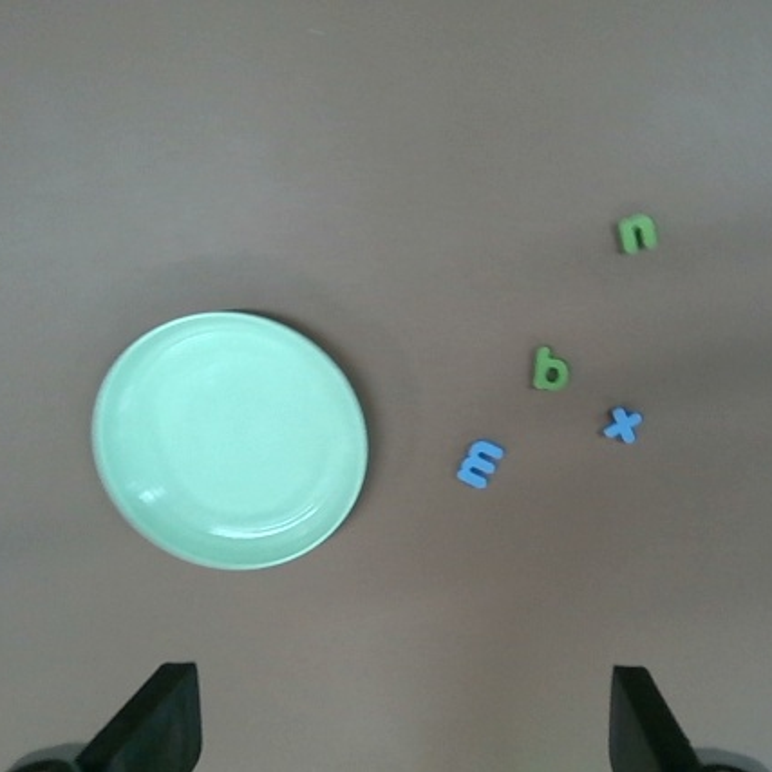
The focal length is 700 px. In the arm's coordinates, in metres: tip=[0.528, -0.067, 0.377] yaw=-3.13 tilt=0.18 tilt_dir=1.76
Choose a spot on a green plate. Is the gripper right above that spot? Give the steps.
Green plate: at (228, 423)
Where the gripper would land: (418, 392)
Gap right in the picture ~ -0.145 m
Gap up in the picture ~ -0.019 m
Picture right, in the arm's axes = (cos(yaw), sin(yaw)) = (cos(-3.13), sin(-3.13)) = (-1.000, -0.012)
Picture up, in the arm's axes = (-sin(yaw), cos(yaw)) = (0.012, -1.000)
Move = gap right * picture right + gap up * picture up = -0.145 * (-1.000, -0.012) + (-0.019) * (0.012, -1.000) = (0.145, 0.021) m
Goal = tip + move = (0.528, -0.067) + (0.145, 0.021) = (0.673, -0.046) m
Length of the move = sqrt(0.145**2 + 0.021**2) = 0.147 m
Lined up (within 0.02 m)? 0.147 >= 0.02, so no
